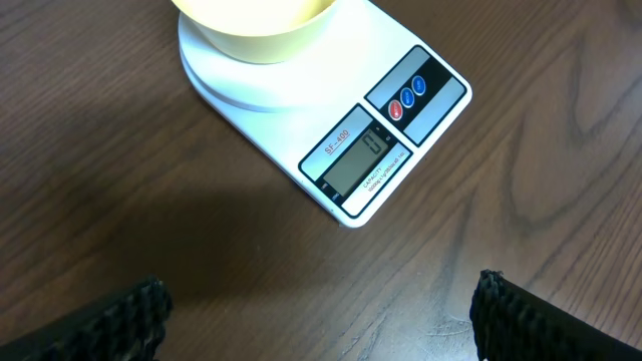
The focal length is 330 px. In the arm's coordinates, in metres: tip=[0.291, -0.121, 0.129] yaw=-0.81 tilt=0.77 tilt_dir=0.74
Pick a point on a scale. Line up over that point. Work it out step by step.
Scale: pixel (344, 110)
Going straight down, the gripper lands at: (316, 290)
Offset right in the picture ≈ 0.018 m
Offset up in the picture ≈ 0.126 m
Picture right, in the arm's axes = (cos(yaw), sin(yaw)) = (cos(-0.81), sin(-0.81)) = (0.689, -0.724)
Picture up, in the arm's axes = (-sin(yaw), cos(yaw)) = (0.724, 0.689)
Move = offset right · picture right + offset up · picture up = 0.018 · (0.689, -0.724) + 0.126 · (0.724, 0.689) = (0.104, 0.074) m
Goal = tip + move = (0.291, -0.121) + (0.104, 0.074) = (0.395, -0.047) m
Length of the move = √(0.104² + 0.074²) = 0.128 m
Lined up before moving (within 0.02 m)? 0.128 ≥ 0.02, so no
